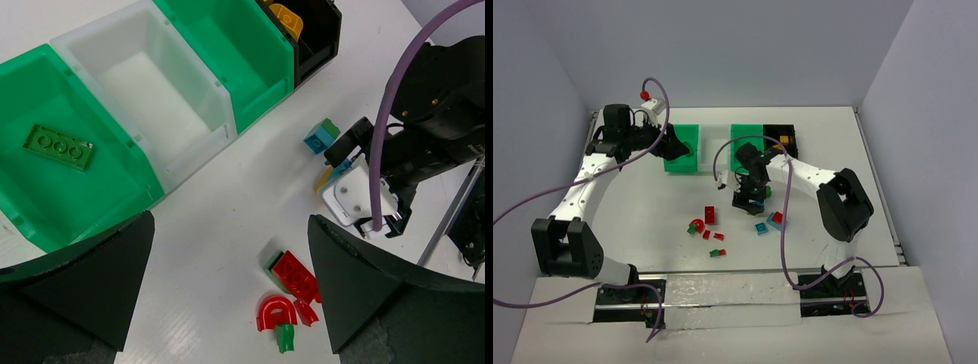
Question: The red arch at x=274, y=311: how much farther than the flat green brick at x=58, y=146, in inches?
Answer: 2.1

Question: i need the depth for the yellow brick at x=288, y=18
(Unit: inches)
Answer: 17.5

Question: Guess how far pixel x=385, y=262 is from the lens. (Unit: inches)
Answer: 3.4

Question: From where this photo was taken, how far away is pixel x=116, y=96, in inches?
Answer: 14.5

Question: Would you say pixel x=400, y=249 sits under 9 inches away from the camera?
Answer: no

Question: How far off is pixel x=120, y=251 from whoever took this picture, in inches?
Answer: 4.4

